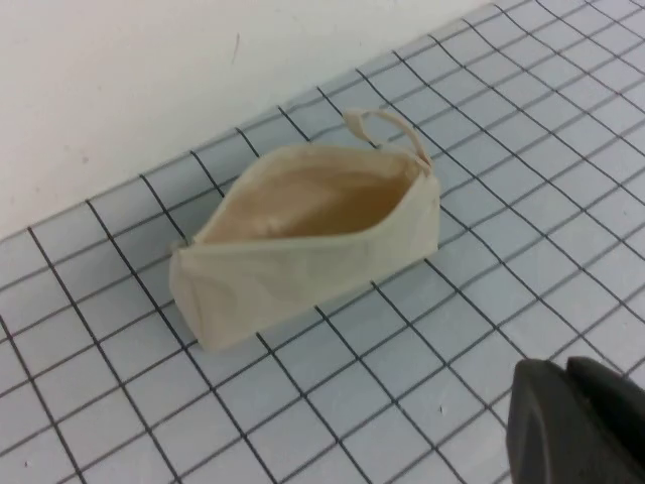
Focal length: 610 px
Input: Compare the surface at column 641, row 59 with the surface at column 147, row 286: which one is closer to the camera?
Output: the surface at column 147, row 286
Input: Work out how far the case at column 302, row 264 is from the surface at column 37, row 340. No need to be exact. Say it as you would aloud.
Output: eight inches
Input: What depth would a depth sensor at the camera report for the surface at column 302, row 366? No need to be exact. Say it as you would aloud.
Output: seventeen inches
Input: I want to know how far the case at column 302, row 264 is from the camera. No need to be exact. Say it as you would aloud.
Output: fifteen inches
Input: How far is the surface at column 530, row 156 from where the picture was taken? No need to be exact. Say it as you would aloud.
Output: twenty-two inches
